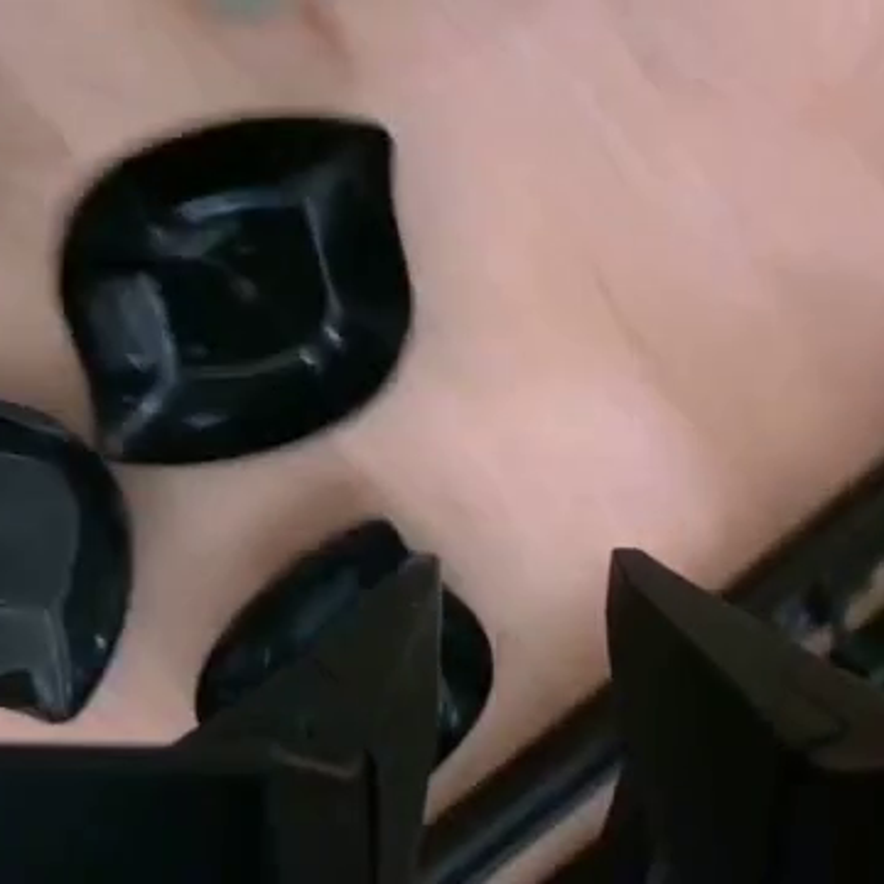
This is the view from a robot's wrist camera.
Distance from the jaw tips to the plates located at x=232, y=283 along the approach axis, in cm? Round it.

9

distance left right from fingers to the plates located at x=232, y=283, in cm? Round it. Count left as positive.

6

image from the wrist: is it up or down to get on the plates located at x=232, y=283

up

